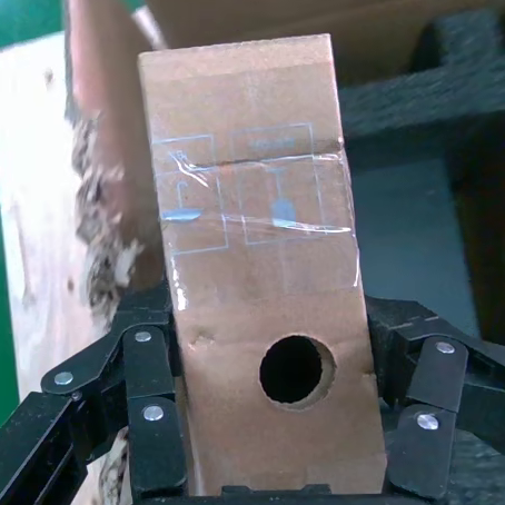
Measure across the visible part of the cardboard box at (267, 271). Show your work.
Physical size ≈ 5.2 cm
Endpoints: (170, 284), (357, 259)
Size in the image = √((357 - 170)² + (284 - 259)²) = 189 px
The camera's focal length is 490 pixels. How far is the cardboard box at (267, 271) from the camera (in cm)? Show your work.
Depth = focal length × physical size / size in the image = 490 × 5.2 / 189 = 13.5 cm
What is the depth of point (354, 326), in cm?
13.5
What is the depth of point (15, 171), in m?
0.447
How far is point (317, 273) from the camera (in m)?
0.134
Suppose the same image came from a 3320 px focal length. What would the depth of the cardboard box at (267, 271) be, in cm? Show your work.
Depth = focal length × physical size / size in the image = 3320 × 5.2 / 189 = 91.3 cm
